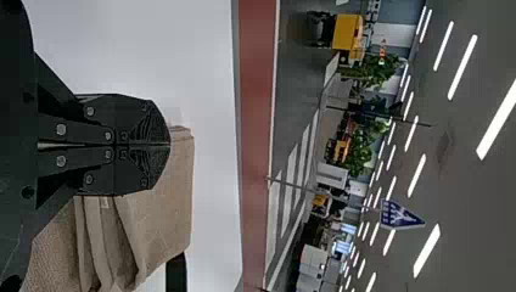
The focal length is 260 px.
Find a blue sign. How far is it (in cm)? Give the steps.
Location: (398, 219)
Opposite edges: (380, 214), (421, 218)
Span in pixels = √((421 − 380)² + (218 − 214)²) = 41 px
Physical span ≈ 48.0 cm
Distance = focal length × physical span ÷ span in pixels = 260 × 48.0 ÷ 41 = 304.4 cm
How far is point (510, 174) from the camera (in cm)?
287.8
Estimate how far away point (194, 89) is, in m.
0.425
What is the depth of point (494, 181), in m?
3.142
